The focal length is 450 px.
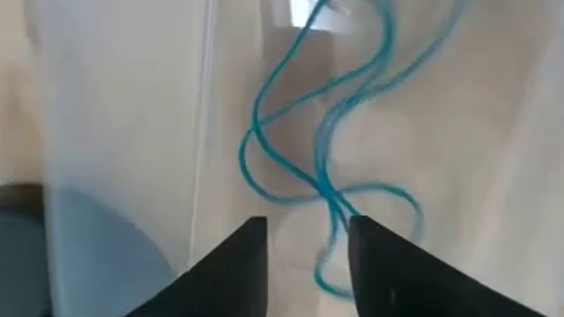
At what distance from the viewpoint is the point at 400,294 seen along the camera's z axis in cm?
7.5

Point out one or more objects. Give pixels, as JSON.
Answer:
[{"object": "thin blue-green rubber band", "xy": [322, 146]}]

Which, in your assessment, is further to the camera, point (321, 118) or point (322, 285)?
point (322, 285)

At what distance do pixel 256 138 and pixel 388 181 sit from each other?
0.06m

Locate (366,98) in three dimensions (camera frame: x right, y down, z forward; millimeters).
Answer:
(32, -23, 172)

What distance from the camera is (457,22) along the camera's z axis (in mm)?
157

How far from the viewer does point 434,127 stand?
0.560ft

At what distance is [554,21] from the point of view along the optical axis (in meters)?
0.15

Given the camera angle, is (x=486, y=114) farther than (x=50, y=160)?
No

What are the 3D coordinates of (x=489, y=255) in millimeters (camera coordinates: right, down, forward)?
(85, 40, 185)

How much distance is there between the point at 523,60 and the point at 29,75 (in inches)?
7.94

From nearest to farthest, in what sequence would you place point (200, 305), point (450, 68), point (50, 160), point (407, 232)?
point (200, 305) < point (450, 68) < point (407, 232) < point (50, 160)

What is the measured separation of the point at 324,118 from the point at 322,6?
4.2 cm

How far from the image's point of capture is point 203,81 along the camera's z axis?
0.18 metres

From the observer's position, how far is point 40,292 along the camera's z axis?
0.691 ft

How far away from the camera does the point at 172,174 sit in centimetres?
20.2

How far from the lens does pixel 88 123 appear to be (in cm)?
20.2

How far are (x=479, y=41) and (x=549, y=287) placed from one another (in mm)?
105
